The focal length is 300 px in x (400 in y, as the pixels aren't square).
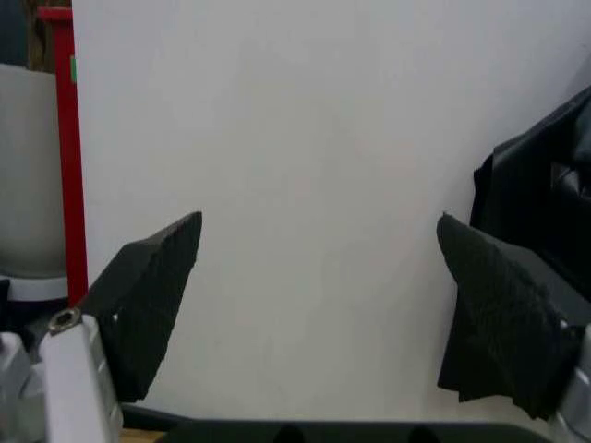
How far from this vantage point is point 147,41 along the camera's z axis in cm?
42.8

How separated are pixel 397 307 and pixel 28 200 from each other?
0.81m

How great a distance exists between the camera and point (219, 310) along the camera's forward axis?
49.9cm

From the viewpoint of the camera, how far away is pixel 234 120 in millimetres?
440

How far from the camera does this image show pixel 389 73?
41.2 centimetres

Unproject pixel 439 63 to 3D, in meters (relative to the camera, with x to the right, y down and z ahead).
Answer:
(0.196, -0.162, 0.405)

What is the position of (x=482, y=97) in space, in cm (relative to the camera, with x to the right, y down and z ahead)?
(25.7, -12.8, 40.7)

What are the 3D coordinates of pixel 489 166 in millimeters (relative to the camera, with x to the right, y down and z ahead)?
(263, -57, 402)

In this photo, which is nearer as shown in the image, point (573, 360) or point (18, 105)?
point (573, 360)

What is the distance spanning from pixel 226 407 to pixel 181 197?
292 millimetres

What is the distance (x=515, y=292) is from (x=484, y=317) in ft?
0.05

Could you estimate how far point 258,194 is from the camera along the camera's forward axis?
0.46 meters

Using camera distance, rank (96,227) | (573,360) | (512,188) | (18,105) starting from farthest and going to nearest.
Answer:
(18,105), (96,227), (512,188), (573,360)

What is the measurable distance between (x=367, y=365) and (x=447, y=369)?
12.1cm

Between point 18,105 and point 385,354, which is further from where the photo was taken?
point 18,105

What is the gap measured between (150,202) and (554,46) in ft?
1.94

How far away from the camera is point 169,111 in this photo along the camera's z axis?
0.44m

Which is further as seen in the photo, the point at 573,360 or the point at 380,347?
the point at 380,347

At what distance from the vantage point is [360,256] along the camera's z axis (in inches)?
18.23

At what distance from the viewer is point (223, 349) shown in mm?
513

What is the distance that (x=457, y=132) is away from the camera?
1.373ft

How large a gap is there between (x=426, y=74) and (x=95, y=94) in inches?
18.94

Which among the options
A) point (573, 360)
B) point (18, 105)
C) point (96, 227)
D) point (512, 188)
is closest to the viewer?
point (573, 360)
